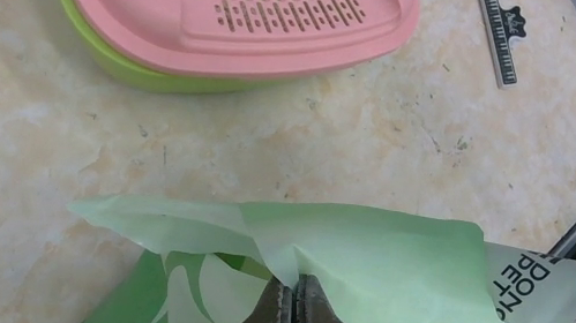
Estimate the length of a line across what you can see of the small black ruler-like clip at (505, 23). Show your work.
Real size ≈ 4.7 cm
Edge pixels: (486, 28), (524, 20)
Size in pixels = √((524 − 486)² + (28 − 20)²) = 39 px
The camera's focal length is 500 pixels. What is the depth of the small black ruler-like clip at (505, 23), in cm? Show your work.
Distance = focal length × real size / size in pixels = 500 × 4.7 / 39 = 60.3 cm
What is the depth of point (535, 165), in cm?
56.8
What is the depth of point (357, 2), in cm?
37.6
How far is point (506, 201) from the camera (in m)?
0.537
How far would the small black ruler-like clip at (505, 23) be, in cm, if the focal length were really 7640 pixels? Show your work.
Distance = focal length × real size / size in pixels = 7640 × 4.7 / 39 = 920.7 cm
